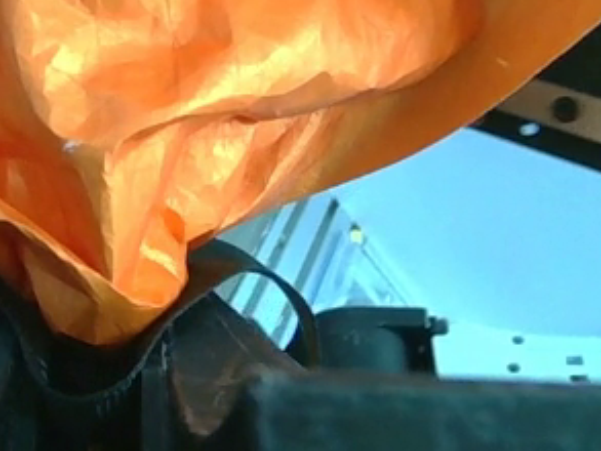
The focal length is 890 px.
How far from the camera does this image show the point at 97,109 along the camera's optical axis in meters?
0.076

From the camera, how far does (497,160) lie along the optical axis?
756mm

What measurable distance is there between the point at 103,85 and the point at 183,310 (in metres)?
0.032

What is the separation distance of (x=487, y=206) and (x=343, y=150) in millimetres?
688

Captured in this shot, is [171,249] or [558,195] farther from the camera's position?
[558,195]

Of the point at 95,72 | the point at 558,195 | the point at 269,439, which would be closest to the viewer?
the point at 269,439

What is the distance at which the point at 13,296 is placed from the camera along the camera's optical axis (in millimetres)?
99

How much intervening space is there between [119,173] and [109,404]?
0.082ft

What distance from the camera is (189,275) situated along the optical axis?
0.324 ft

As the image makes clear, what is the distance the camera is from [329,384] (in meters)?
0.037

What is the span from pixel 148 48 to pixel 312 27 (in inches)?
0.65

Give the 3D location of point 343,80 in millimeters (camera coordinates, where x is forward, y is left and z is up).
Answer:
(90, -4, 14)

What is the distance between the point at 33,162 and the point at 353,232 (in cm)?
73.6

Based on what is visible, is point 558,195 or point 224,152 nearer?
point 224,152

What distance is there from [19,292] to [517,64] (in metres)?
0.062

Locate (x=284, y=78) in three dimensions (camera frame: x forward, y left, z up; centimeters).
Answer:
(8.4, 0.2, 1.4)

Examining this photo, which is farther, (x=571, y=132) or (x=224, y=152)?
(x=571, y=132)

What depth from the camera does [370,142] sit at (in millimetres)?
109

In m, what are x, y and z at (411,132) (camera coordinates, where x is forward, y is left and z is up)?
(0.110, -0.013, 0.011)

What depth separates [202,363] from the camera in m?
0.087

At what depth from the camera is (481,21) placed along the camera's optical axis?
104 mm

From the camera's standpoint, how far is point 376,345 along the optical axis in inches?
18.84

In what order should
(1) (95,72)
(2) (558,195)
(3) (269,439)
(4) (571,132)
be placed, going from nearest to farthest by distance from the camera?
(3) (269,439) < (1) (95,72) < (4) (571,132) < (2) (558,195)
